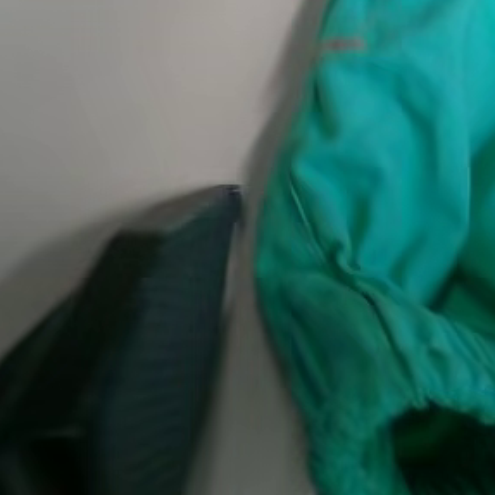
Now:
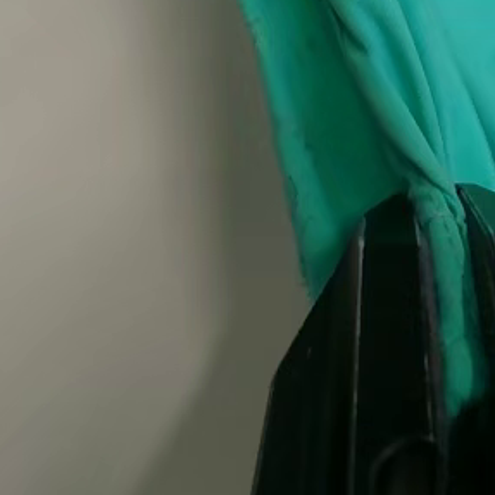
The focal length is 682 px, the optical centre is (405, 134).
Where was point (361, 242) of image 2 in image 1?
on the gripper
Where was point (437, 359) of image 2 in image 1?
on the gripper
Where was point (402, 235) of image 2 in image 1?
on the gripper
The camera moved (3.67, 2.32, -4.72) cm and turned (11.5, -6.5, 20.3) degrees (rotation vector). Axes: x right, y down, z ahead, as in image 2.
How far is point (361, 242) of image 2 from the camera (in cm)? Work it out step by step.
Same point in image 1: it moves with the camera, so can't triangulate
Depth ≈ 7.3 cm
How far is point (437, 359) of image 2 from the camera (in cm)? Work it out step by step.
Same point in image 1: it moves with the camera, so can't triangulate
Depth ≈ 6.2 cm
